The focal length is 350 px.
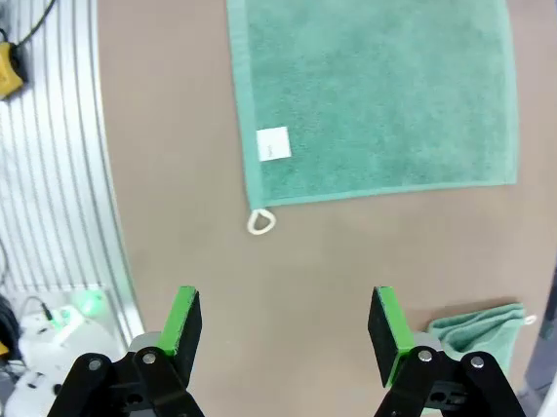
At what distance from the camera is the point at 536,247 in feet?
1.342

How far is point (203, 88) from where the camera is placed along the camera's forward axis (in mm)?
345

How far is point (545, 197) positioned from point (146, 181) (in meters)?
0.515

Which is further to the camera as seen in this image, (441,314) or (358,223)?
(441,314)

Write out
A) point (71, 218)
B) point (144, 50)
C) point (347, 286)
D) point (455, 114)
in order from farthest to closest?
1. point (71, 218)
2. point (347, 286)
3. point (455, 114)
4. point (144, 50)

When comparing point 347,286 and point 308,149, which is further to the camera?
point 347,286

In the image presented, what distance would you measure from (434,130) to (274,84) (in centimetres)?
18.3

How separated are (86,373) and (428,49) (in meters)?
0.405

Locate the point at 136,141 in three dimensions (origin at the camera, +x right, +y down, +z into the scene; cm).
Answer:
(-15.3, -7.2, 35.5)

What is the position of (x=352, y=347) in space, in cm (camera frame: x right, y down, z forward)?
(9.7, 18.1, 43.0)

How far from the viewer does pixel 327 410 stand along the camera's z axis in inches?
18.08

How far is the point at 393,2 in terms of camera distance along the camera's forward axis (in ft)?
1.066

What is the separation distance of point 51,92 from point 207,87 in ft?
1.055

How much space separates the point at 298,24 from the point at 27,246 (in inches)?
22.71

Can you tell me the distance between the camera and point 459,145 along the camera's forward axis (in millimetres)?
367

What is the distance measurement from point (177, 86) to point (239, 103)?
0.069m

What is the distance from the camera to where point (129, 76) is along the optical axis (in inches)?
13.29

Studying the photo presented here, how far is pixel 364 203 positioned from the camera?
38.1cm

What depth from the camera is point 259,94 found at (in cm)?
34.8

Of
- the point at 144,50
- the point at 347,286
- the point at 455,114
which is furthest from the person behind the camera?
the point at 347,286

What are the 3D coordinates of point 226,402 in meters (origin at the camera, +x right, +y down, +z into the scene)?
(-0.073, 0.278, 0.448)

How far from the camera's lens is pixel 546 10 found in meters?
0.322

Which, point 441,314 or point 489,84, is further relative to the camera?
point 441,314
